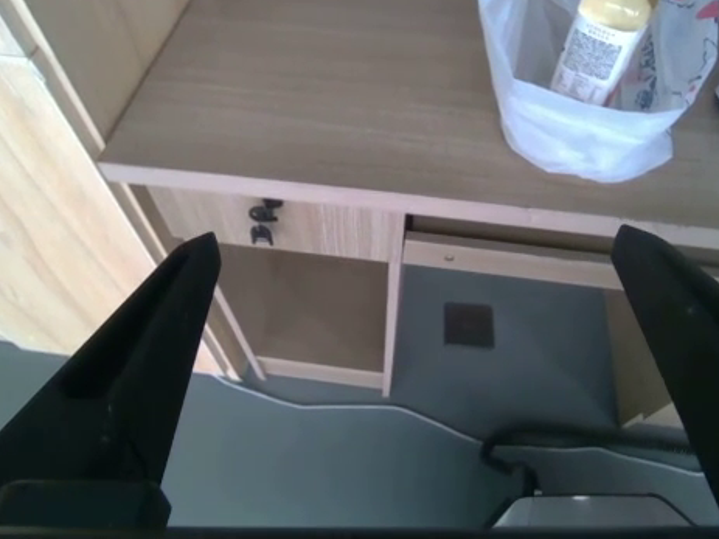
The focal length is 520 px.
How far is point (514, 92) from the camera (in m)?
0.449
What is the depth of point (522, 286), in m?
1.241
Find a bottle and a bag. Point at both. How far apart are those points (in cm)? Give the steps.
Bottle: at (586, 50), depth ≈ 45.9 cm
Bag: at (600, 143), depth ≈ 44.4 cm
Difference across the image ≈ 8.8 cm
Depth difference = 45.9 − 44.4 = 1.5 cm
Straight-line distance = √(difference across the image² + depth difference²) = √(8.8² + 1.5²) = 8.9 cm
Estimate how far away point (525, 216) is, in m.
0.484
